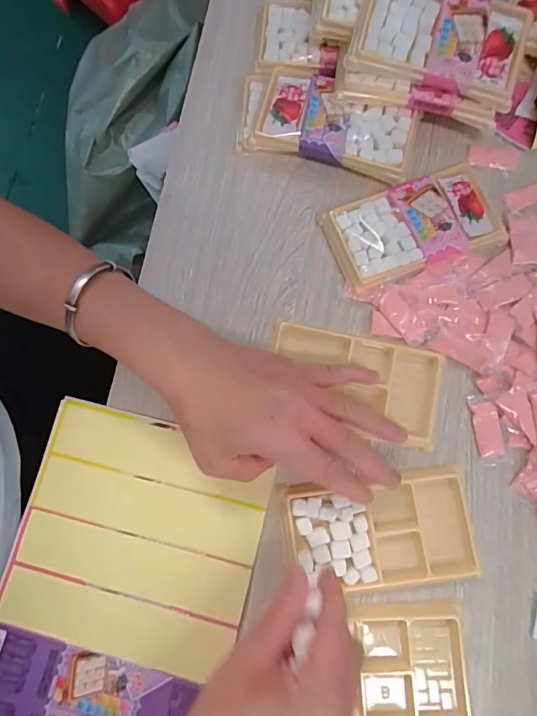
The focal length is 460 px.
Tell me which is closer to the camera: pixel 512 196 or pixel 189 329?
pixel 189 329

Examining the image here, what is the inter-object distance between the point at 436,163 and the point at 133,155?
24.09 inches

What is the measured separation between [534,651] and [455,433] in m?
0.155

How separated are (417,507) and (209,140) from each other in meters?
0.357

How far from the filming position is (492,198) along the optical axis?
1.283 ft

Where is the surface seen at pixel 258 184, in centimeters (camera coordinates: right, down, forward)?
(-0.9, -15.2, 39.7)

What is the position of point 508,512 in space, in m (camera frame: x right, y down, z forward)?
(0.177, 0.114, 0.334)

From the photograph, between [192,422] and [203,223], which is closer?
[192,422]

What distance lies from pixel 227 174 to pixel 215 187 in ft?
0.052

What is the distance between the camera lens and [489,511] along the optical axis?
33.5cm

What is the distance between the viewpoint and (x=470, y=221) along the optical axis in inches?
14.68

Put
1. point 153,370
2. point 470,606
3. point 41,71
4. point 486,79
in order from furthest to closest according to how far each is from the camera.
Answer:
point 41,71, point 486,79, point 470,606, point 153,370

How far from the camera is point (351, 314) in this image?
36.9cm

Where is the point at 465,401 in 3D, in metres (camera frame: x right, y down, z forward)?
(0.153, 0.034, 0.354)

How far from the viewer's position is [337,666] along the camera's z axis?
0.242m

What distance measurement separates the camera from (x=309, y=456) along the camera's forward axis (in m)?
0.288

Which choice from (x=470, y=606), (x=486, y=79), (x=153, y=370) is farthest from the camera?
(x=486, y=79)

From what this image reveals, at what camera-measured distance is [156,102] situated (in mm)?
936

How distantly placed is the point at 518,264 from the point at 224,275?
0.789ft

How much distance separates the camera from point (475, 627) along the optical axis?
0.317 m

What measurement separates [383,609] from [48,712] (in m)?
0.237

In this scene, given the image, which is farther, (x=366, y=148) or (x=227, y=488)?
(x=366, y=148)

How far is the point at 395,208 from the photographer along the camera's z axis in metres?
0.372
